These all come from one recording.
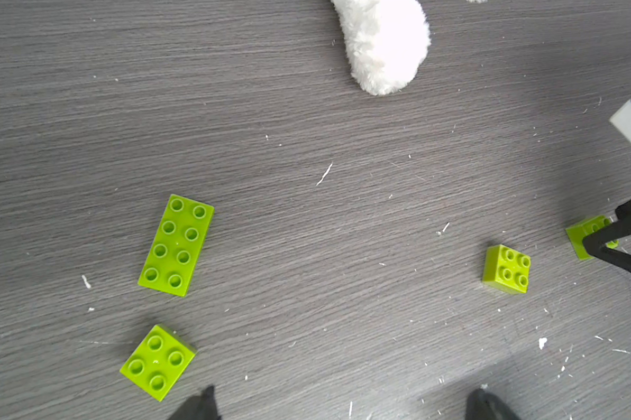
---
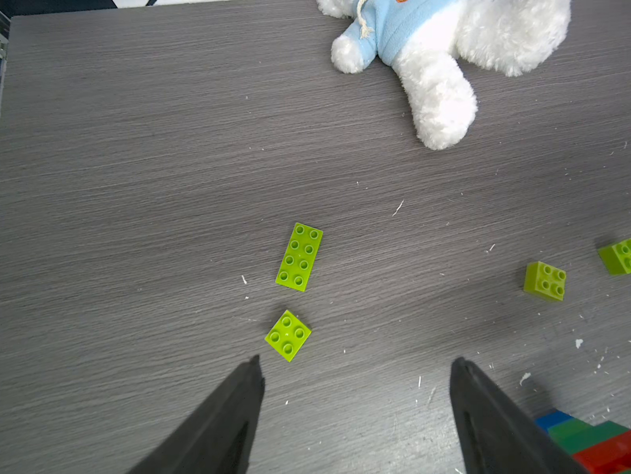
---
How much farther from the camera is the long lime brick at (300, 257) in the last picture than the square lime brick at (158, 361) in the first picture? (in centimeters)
5.5cm
